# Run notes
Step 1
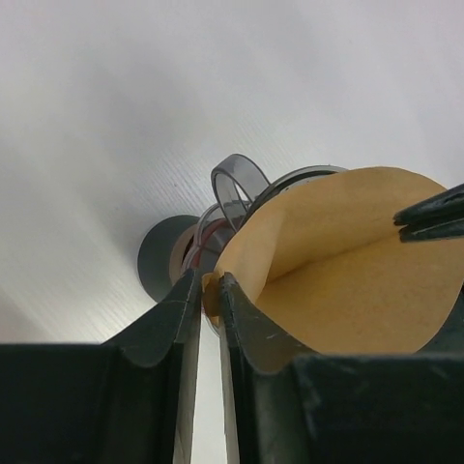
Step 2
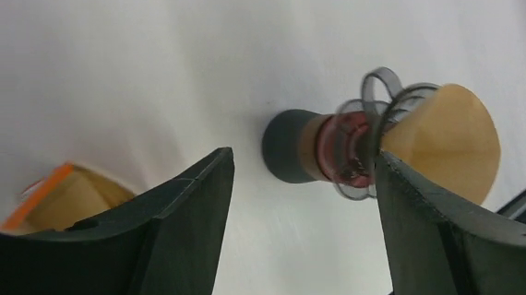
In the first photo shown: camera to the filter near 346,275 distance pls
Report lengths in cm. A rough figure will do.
approximately 17 cm
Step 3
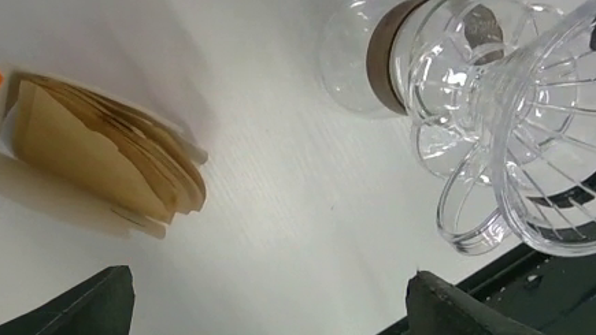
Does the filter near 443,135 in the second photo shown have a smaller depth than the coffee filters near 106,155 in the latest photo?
yes
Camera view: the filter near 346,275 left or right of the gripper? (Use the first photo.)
right
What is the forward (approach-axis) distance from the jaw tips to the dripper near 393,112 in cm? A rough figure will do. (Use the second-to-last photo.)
approximately 9 cm
